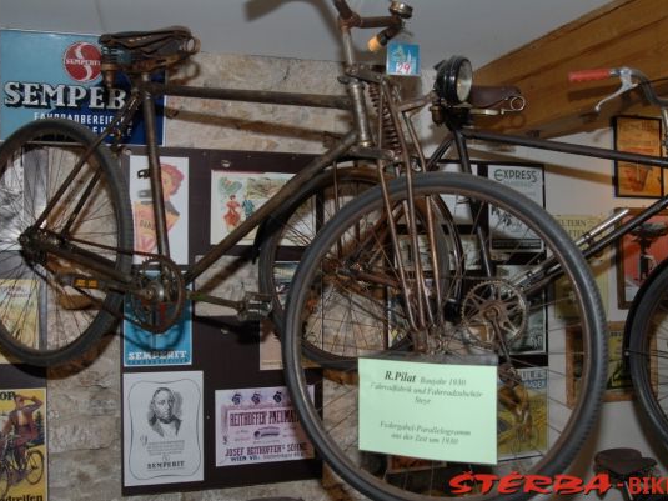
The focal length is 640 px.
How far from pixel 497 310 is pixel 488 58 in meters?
0.86

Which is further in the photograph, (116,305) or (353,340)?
(353,340)

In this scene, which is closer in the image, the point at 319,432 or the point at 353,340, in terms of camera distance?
the point at 319,432

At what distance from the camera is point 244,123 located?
1774 millimetres

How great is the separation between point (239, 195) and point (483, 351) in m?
0.84

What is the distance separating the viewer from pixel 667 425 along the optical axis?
1.46 meters

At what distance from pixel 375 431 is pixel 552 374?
1261mm

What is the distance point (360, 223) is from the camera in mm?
1290

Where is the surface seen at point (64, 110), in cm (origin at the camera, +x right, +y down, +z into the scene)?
(-70, -36, 165)

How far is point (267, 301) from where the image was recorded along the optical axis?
138cm

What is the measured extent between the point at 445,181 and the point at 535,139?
0.53 m

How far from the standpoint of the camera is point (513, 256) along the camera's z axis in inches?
77.7

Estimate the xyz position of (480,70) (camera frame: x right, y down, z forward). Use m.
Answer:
(0.43, -0.53, 1.88)

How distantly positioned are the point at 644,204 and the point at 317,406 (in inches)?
52.2

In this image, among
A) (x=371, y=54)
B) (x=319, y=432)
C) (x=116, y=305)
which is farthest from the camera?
(x=371, y=54)

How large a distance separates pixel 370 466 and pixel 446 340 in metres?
0.91

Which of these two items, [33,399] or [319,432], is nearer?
[319,432]

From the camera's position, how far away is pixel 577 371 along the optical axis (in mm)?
2054

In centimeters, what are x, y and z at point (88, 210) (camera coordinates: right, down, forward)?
(-65, -11, 168)

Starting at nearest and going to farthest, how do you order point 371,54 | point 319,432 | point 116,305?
1. point 319,432
2. point 116,305
3. point 371,54

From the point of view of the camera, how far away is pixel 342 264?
144 centimetres

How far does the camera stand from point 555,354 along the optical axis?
6.55 ft

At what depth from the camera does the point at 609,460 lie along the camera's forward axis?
5.91 feet
